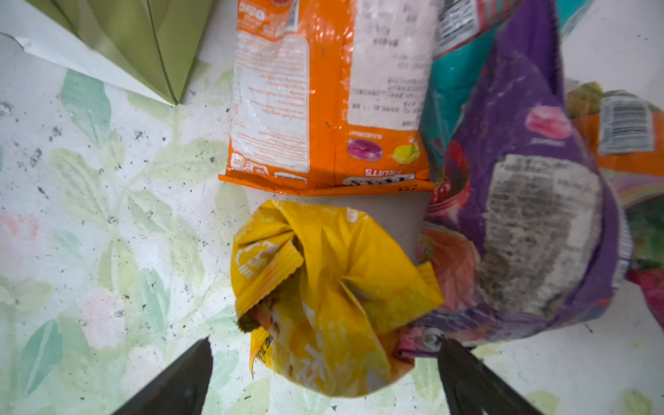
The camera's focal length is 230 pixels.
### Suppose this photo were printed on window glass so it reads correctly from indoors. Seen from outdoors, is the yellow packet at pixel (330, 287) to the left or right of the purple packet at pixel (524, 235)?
Right.

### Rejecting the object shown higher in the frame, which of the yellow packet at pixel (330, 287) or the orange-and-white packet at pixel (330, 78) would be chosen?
The yellow packet.

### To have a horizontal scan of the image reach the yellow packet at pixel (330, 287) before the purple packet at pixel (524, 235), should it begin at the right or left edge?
Left.

